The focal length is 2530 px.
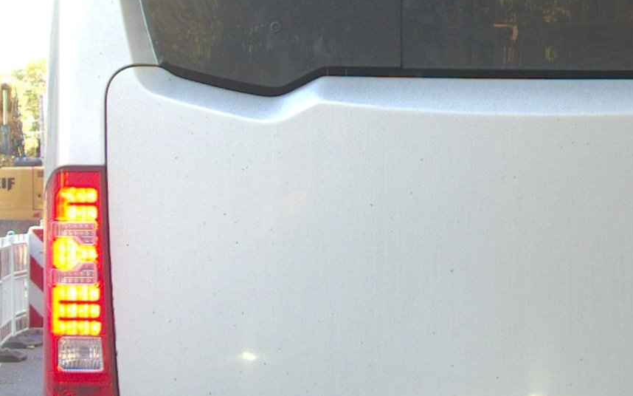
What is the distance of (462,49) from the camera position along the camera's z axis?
629 centimetres

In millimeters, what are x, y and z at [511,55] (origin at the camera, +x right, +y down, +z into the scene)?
(480, -348, 6219)

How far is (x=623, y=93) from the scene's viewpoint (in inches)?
247

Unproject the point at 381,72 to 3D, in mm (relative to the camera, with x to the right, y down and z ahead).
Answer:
(162, -308, 6268)

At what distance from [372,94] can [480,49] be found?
0.29 metres

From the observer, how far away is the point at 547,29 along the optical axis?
6.31m

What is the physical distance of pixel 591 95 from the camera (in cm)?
628

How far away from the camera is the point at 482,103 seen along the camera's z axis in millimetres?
6238

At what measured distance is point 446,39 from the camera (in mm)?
6270

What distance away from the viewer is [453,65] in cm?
627

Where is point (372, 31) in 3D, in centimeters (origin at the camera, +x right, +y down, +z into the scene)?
(14, -41, 629)

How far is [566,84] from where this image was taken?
6271mm

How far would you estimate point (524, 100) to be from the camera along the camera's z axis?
20.4 feet
